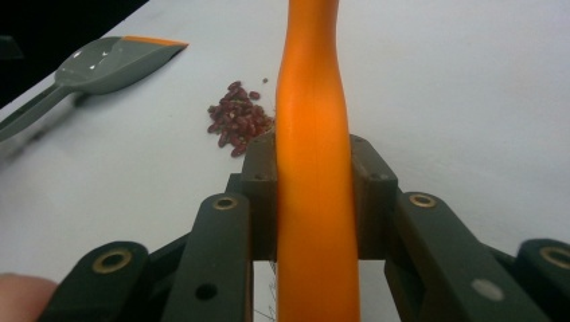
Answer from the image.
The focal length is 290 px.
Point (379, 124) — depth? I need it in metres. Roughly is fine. 0.23 metres
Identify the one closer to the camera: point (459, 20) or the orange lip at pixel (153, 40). point (459, 20)
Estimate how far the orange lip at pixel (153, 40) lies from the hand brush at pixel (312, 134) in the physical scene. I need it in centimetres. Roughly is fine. 48 centimetres
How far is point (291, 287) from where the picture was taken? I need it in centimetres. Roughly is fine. 7 centimetres
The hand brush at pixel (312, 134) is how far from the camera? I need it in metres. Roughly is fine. 0.07 metres
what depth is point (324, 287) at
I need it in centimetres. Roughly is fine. 7 centimetres
